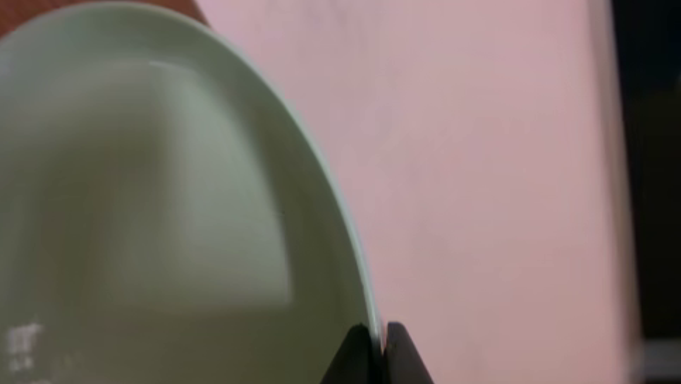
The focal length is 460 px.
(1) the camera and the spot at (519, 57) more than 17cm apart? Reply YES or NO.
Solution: YES
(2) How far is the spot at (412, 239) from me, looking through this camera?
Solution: Close to 59.3cm.
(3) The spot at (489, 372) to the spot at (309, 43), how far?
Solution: Roughly 59.3cm.
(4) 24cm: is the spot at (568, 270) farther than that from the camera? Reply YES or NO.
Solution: YES
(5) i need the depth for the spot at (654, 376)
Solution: Looks like 74.7cm.
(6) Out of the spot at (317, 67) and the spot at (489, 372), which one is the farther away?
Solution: The spot at (489, 372), it's more distant.
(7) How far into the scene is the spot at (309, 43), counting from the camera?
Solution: I'd say 45.2cm.
